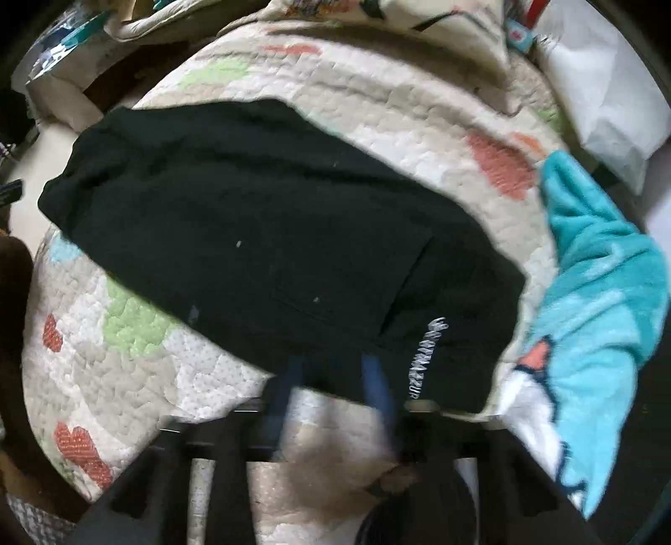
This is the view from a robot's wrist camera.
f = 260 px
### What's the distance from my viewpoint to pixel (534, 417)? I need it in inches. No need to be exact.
That's 5 inches.

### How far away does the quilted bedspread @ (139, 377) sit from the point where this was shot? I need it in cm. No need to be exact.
Approximately 15 centimetres.

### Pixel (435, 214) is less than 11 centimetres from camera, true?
Nope.

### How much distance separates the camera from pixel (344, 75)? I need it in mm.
Pixel (344, 75) sits about 226 millimetres away.

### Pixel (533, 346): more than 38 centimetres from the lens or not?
Nope.

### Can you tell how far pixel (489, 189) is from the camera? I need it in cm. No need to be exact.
Somewhere near 22 centimetres.

